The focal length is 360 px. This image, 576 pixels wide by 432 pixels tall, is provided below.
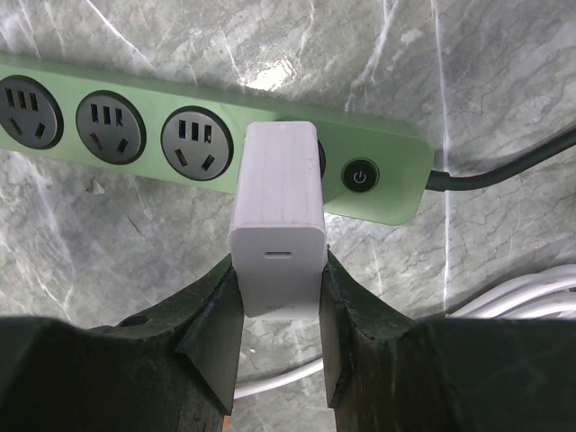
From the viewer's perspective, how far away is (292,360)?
10.51 inches

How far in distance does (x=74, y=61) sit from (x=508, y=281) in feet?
0.898

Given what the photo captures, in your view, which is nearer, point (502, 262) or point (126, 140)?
point (126, 140)

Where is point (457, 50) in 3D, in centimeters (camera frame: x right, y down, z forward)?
(7.6, -7.6, 16.3)

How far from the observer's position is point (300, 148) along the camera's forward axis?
0.418ft

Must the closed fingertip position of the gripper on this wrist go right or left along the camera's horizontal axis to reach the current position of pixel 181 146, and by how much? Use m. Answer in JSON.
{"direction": "left", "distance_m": 0.050}

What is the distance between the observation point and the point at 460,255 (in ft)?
0.682

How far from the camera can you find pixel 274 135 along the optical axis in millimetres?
134

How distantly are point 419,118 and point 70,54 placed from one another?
0.625 ft

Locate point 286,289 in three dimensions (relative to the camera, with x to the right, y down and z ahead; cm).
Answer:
(-0.3, 2.6, 12.1)

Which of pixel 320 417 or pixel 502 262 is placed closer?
pixel 502 262

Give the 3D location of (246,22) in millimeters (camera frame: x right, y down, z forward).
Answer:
(-24, -94, 172)

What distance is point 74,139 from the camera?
18.2cm

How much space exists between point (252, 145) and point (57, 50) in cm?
14.6

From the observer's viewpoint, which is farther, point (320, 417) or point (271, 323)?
point (320, 417)

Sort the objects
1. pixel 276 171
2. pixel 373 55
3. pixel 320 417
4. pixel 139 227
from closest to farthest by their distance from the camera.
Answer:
pixel 276 171 < pixel 373 55 < pixel 139 227 < pixel 320 417

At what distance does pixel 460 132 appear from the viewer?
0.179 m

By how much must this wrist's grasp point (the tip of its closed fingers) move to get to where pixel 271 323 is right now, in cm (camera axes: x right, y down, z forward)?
(-1.1, 6.0, 10.5)

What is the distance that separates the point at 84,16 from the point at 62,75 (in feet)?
0.127

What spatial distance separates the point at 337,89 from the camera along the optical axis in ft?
0.586

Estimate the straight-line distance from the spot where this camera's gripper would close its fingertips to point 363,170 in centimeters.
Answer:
5.5

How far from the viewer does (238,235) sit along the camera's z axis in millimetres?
104

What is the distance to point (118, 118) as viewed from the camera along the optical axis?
0.172m

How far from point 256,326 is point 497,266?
0.163 meters

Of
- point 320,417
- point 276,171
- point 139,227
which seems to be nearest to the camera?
point 276,171

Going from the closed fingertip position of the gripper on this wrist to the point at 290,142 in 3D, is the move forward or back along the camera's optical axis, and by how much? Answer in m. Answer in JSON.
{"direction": "back", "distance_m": 0.019}
